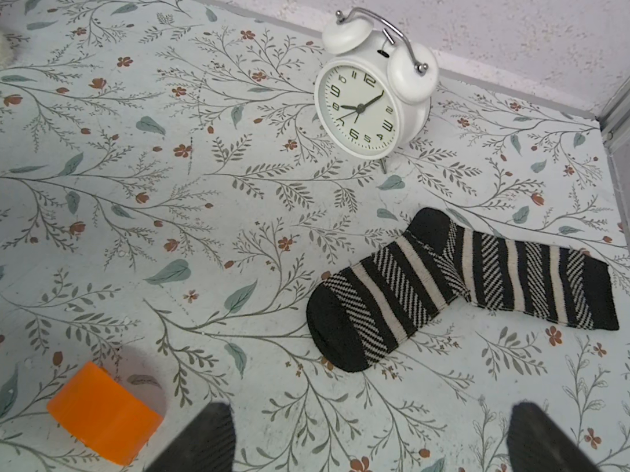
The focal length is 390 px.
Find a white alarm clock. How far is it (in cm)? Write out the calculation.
Location: (372, 88)
Opposite edges: (332, 139), (403, 34)
Span in pixels = sqrt((403 - 332)^2 + (139 - 34)^2) = 127 px
True span ≈ 12.7 cm
Distance = focal length * true span / span in pixels = 390 * 12.7 / 127 = 39.0 cm
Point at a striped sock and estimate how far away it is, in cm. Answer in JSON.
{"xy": [369, 307], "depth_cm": 33.7}
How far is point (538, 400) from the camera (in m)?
0.33
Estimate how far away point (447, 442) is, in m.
0.30
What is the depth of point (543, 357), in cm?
35.3
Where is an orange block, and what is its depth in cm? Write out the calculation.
Location: (94, 406)
Opposite edges: (65, 384), (142, 446)
Span in pixels = sqrt((142 - 65)^2 + (446 - 384)^2) = 99 px
True span ≈ 6.1 cm
Distance = focal length * true span / span in pixels = 390 * 6.1 / 99 = 24.0 cm
